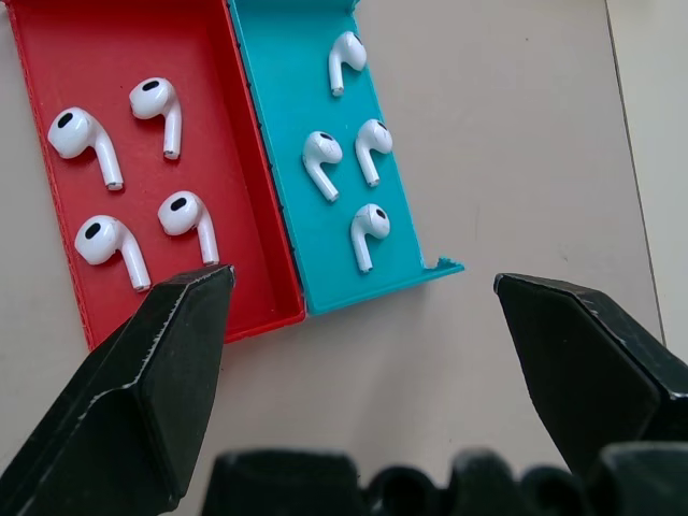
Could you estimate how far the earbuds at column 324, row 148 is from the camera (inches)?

7

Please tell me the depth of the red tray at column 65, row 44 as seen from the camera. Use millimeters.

157

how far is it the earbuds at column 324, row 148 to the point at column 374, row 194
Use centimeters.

3

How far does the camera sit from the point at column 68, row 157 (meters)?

0.15

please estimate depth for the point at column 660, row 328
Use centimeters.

26

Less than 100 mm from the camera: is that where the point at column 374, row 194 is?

No.

